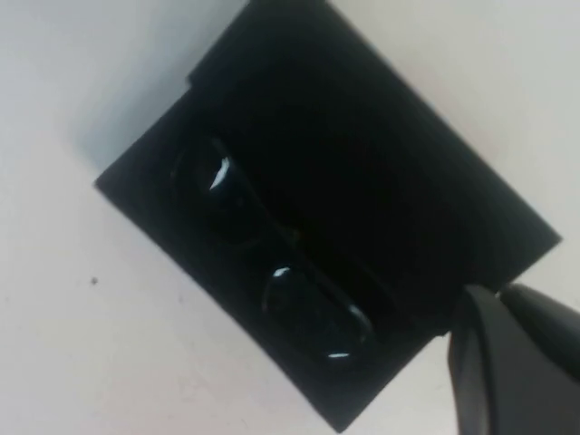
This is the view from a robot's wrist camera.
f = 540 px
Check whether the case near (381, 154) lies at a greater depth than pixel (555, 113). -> no
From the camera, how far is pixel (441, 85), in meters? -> 0.293 meters
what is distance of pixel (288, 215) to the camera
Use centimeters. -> 25.8 centimeters
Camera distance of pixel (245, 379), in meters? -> 0.289 meters
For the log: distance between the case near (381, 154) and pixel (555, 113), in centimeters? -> 11.3 centimeters
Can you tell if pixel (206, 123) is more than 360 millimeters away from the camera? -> no
